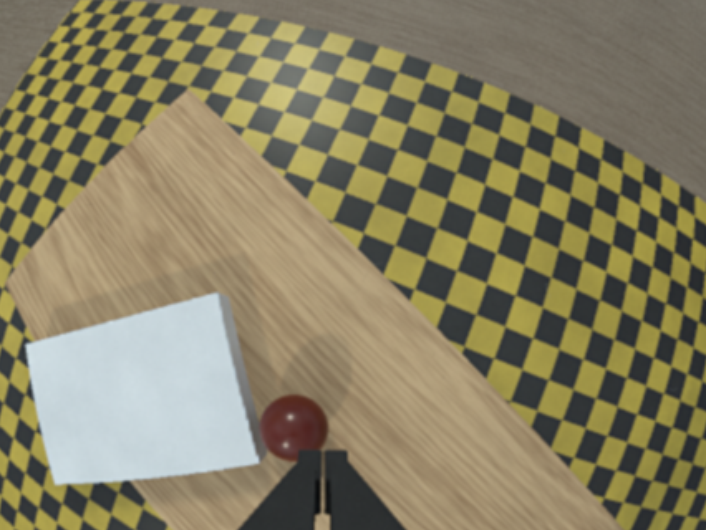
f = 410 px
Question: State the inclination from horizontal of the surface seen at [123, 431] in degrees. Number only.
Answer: 0

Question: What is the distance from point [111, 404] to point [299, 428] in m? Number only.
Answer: 0.133

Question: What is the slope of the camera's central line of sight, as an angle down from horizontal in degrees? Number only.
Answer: 79

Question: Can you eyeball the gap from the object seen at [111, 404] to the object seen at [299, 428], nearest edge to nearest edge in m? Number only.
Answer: 0.005

